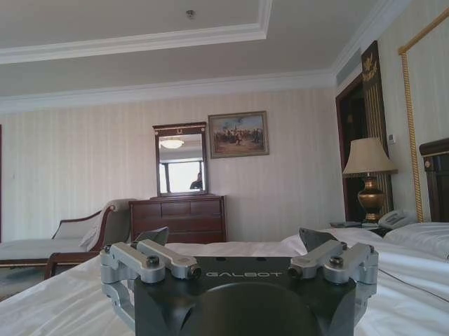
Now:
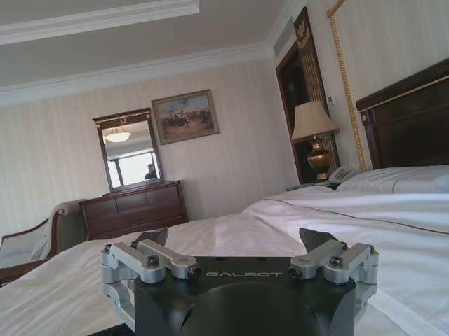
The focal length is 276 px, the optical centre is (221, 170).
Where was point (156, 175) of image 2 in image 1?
[202, 186]
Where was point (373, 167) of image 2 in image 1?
[432, 218]
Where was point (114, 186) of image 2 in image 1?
[161, 191]
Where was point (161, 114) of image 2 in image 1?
[215, 129]
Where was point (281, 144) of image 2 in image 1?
[331, 174]
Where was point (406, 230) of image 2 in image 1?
out of view
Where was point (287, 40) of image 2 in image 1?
[352, 71]
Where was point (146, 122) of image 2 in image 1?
[200, 134]
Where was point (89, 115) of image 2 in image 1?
[150, 122]
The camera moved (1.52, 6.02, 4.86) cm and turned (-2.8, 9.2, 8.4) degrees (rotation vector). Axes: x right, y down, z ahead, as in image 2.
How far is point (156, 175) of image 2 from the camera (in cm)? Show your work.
In image 1: (202, 186)
Lens distortion: small
With the camera's turn undone = (202, 186) rotated by (2.8, -9.2, -8.4) degrees = (158, 179)
Shift in y = 179 − 175 = 4 px, too small to triangulate
Estimated depth ≈ 354.5 cm
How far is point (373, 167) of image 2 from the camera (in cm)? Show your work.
In image 1: (432, 218)
Lens distortion: small
With the camera's turn undone = (432, 218) rotated by (2.8, -9.2, -8.4) degrees = (372, 175)
Shift in y = 175 − 167 = 8 px, too small to triangulate
Estimated depth ≈ 197.4 cm
